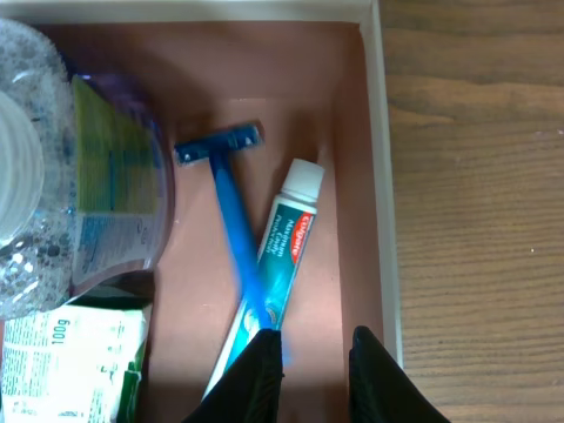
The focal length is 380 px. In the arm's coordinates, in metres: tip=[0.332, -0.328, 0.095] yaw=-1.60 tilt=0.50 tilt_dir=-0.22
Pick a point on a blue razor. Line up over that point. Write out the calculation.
Blue razor: at (230, 223)
Going straight down, the gripper lands at: (285, 290)
Error right in the image ≈ -0.027 m
Error up in the image ≈ 0.031 m
Image right, in the arm's axes = (cos(yaw), sin(yaw)) = (cos(-1.60), sin(-1.60)) = (-0.029, -1.000)
Image up, in the arm's axes = (-sin(yaw), cos(yaw)) = (1.000, -0.029)
Move = error right × image right + error up × image up = -0.027 × (-0.029, -1.000) + 0.031 × (1.000, -0.029) = (0.032, 0.026) m
Goal = tip + move = (0.332, -0.328) + (0.032, 0.026) = (0.364, -0.302) m
Distance to move = √(0.032² + 0.026²) = 0.041 m
Lined up to begin with (within 0.02 m)? 0.041 ≥ 0.02, so no
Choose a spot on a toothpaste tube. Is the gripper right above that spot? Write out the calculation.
Toothpaste tube: at (288, 246)
Going straight down, the gripper lands at: (285, 290)
Error right in the image ≈ 0.001 m
Error up in the image ≈ 0.021 m
Image right, in the arm's axes = (cos(yaw), sin(yaw)) = (cos(-1.60), sin(-1.60)) = (-0.029, -1.000)
Image up, in the arm's axes = (-sin(yaw), cos(yaw)) = (1.000, -0.029)
Move = error right × image right + error up × image up = 0.001 × (-0.029, -1.000) + 0.021 × (1.000, -0.029) = (0.021, -0.002) m
Goal = tip + move = (0.332, -0.328) + (0.021, -0.002) = (0.353, -0.330) m
Distance to move = √(0.021² + (-0.002)²) = 0.021 m
Lined up (within 0.02 m)? 0.021 ≥ 0.02, so no
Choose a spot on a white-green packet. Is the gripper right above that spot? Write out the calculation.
White-green packet: at (67, 360)
Going straight down, the gripper lands at: (285, 290)
Error right in the image ≈ -0.091 m
Error up in the image ≈ -0.028 m
Image right, in the arm's axes = (cos(yaw), sin(yaw)) = (cos(-1.60), sin(-1.60)) = (-0.029, -1.000)
Image up, in the arm's axes = (-sin(yaw), cos(yaw)) = (1.000, -0.029)
Move = error right × image right + error up × image up = -0.091 × (-0.029, -1.000) + (-0.028) × (1.000, -0.029) = (-0.025, 0.092) m
Goal = tip + move = (0.332, -0.328) + (-0.025, 0.092) = (0.307, -0.236) m
Distance to move = √((-0.025)² + 0.092²) = 0.095 m
Lined up (within 0.02 m)? 0.095 ≥ 0.02, so no
